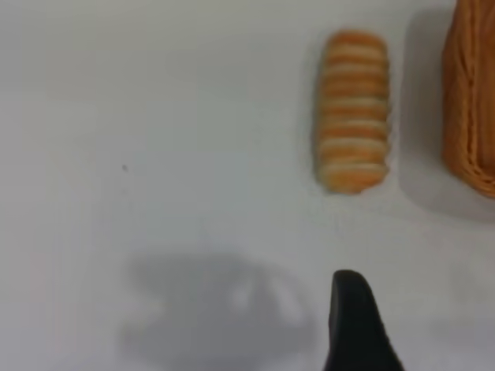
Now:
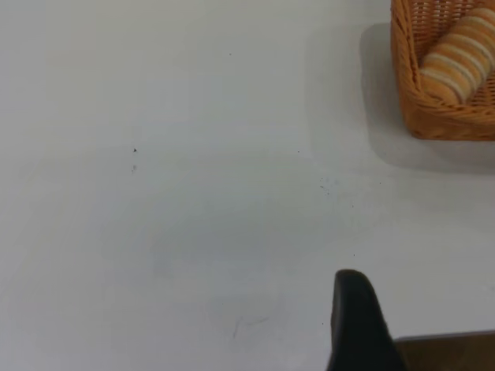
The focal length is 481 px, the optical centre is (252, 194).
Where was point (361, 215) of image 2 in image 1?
[377, 268]
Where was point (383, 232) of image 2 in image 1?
[399, 290]
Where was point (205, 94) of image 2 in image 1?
[210, 96]
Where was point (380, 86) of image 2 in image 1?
[421, 99]
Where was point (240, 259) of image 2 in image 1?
[240, 313]
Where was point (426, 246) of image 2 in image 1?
[442, 309]
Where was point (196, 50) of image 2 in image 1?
[202, 29]
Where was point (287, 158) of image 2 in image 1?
[301, 191]
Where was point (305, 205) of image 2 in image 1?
[316, 252]
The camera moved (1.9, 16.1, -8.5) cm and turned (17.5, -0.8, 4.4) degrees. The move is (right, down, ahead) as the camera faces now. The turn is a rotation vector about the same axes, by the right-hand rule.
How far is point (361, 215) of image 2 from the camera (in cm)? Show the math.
In image 1: (377, 268)
Lens distortion: small
Corrected for the turn = (377, 268) rotated by (-17.5, 0.8, -4.4) degrees = (409, 420)
Shift in y = 420 - 215 = 205 px
Pixels from centre = 420 - 194 = 226 px
Depth = (focal length * move down - pixels from centre * move ahead) / shift = (481 * 16.1 - 226 * (-8.5)) / 205 = (7744.1 - (-1921)) / 205 = 9665.1 / 205 = 47.1 cm
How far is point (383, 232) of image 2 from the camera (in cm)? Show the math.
In image 1: (399, 290)
Lens distortion: small
Corrected for the turn = (399, 290) rotated by (-17.5, 0.8, -4.4) degrees = (438, 445)
Shift in y = 445 - 232 = 213 px
Pixels from centre = 445 - 194 = 251 px
Depth = (focal length * move down - pixels from centre * move ahead) / shift = (481 * 16.1 - 251 * (-8.5)) / 213 = (7744.1 - (-2133.5)) / 213 = 9877.6 / 213 = 46.4 cm
